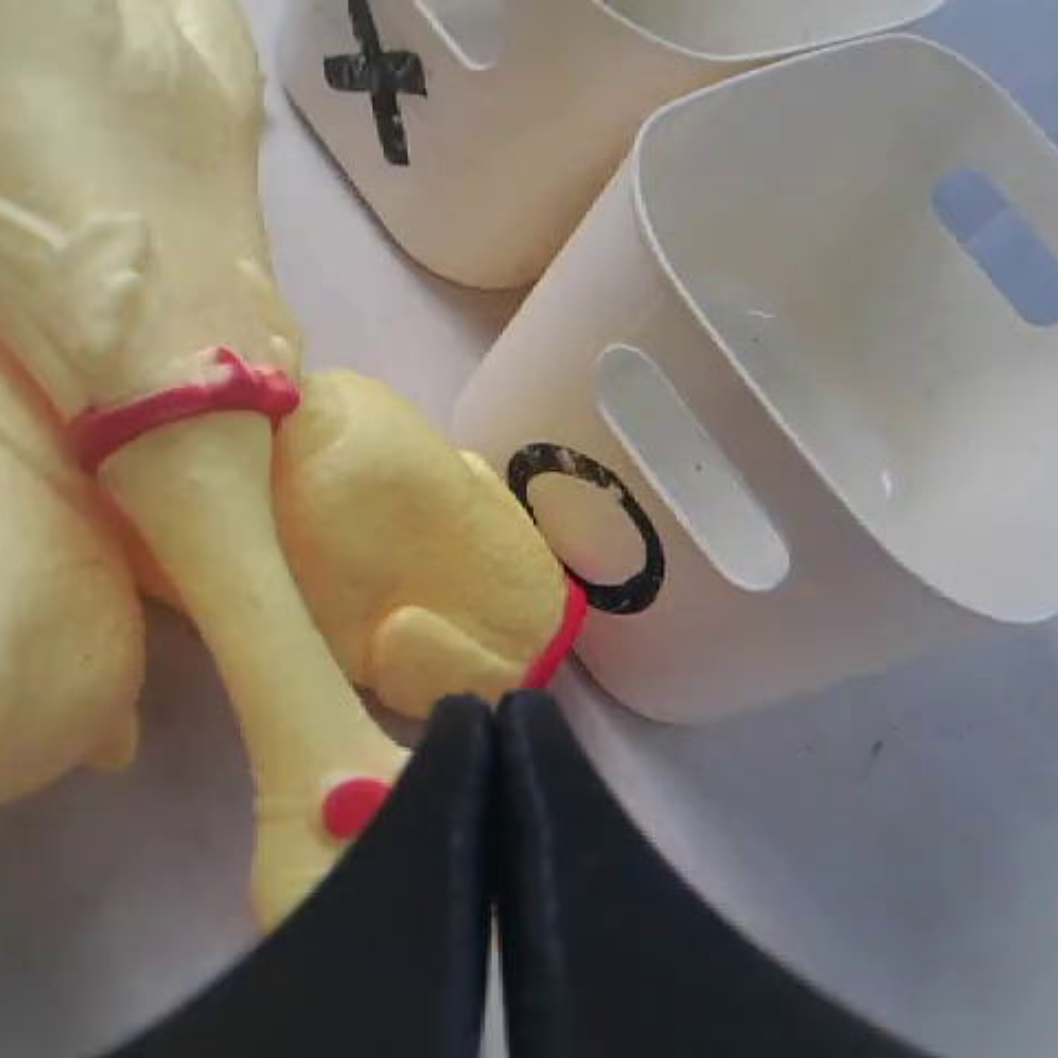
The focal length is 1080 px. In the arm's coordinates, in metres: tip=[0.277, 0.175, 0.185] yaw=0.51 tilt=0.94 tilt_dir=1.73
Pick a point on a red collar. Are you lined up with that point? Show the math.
Red collar: at (250, 386)
Where the gripper would land if lowered vertically: (142, 954)
Gap right in the image ≈ -0.015 m (as if seen from straight overhead; perspective puts the point's pixel right of the landing spot)
Gap up in the image ≈ 0.109 m
Image right, in the arm's axes = (cos(yaw), sin(yaw)) = (cos(0.51), sin(0.51)) = (0.873, 0.488)
Image up, in the arm's axes = (-sin(yaw), cos(yaw)) = (-0.488, 0.873)
Move = gap right * image right + gap up * image up = -0.015 * (0.873, 0.488) + 0.109 * (-0.488, 0.873) = (-0.066, 0.088) m
Goal = tip + move = (0.277, 0.175) + (-0.066, 0.088) = (0.211, 0.263) m
Distance to move = sqrt((-0.066)^2 + 0.088^2) = 0.110 m
Lined up (within 0.02 m)? 0.110 >= 0.02, so no
